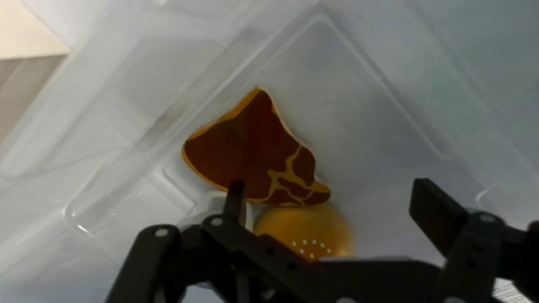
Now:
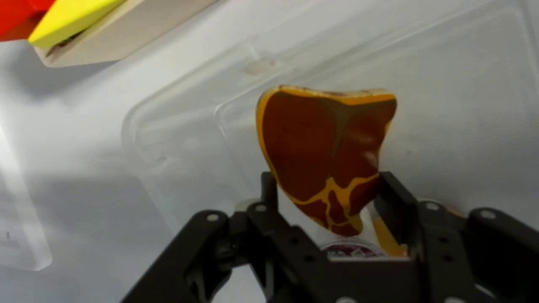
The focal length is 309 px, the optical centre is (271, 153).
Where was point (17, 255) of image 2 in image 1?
out of view
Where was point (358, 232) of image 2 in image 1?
moved
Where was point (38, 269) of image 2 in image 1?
out of view
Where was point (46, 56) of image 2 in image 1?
out of view
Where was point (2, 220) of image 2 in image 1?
out of view
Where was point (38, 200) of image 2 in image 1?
out of view
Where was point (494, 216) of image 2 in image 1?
on the gripper
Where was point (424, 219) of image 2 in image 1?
on the gripper
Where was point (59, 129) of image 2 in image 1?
out of view
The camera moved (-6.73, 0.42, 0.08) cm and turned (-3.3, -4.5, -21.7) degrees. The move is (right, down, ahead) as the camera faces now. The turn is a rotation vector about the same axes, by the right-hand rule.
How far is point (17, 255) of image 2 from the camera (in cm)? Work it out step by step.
Match in image 1: out of view, so can't triangulate
Depth by eye ≈ 36.9 cm
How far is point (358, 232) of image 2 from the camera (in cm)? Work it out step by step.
Match in image 1: it moved, so can't triangulate
Depth by eye ≈ 16.5 cm
